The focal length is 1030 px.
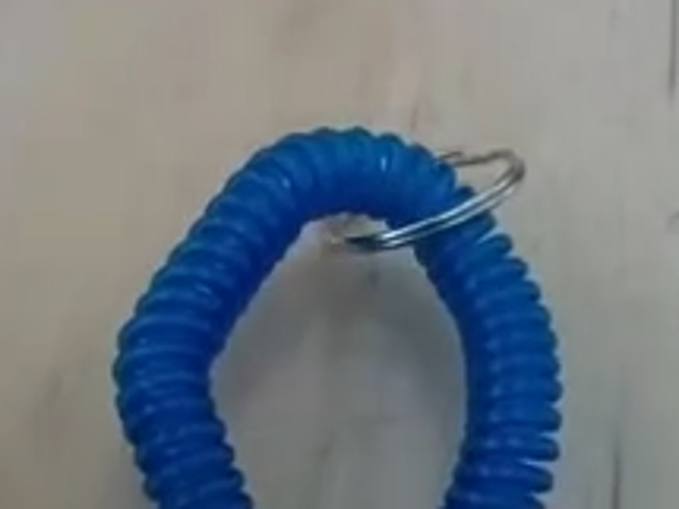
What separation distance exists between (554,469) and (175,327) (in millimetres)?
41

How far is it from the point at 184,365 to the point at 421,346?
2.7cm

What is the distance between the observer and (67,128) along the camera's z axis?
0.399 feet

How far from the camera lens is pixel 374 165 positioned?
0.103m

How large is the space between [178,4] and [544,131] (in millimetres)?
48

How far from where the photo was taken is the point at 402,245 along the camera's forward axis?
0.346 ft

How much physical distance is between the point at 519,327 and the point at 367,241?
0.072 feet

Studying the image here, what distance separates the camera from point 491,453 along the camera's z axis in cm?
9.3

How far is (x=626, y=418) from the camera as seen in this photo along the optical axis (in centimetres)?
10.6

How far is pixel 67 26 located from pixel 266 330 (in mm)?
47

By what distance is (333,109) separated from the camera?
0.125 meters

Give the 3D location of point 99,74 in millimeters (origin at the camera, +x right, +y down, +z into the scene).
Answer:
(-29, -21, 125)

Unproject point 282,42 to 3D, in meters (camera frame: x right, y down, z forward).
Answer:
(-0.007, -0.025, 0.129)

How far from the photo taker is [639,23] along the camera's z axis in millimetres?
131

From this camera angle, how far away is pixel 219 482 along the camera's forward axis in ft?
0.304

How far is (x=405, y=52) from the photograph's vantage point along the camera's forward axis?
128 millimetres

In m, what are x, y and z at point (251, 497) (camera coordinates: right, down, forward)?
(-0.008, 0.023, 0.094)
